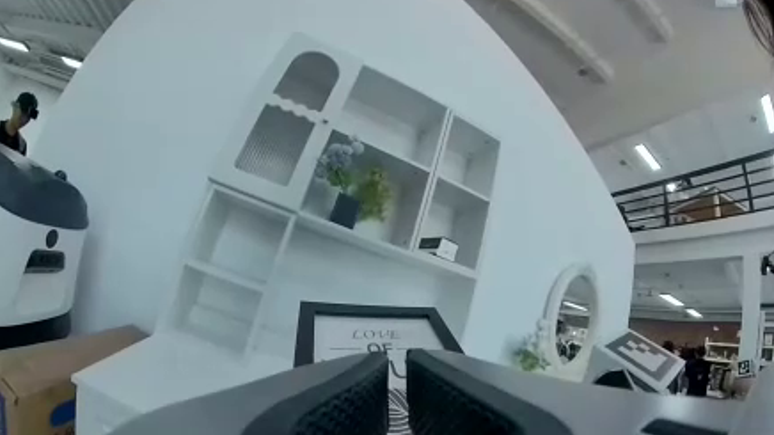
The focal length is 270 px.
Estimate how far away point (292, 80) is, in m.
0.860
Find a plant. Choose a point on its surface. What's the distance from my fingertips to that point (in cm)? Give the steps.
Where the fingertips would meet: at (407, 348), depth: about 11.0 cm
Plant: at (373, 192), depth: about 102.1 cm
Forward = object depth - fingertip depth = 102.1 - 11.0 = 91.1 cm
Right of the fingertips: about -6.9 cm
Down from the fingertips: about -18.1 cm
Straight-line distance = sqrt(forward^2 + right^2 + down^2) = sqrt(91.1^2 + (-6.9)^2 + (-18.1)^2) = 93.1 cm
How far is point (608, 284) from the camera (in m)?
1.780
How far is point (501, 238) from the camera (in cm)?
141.1
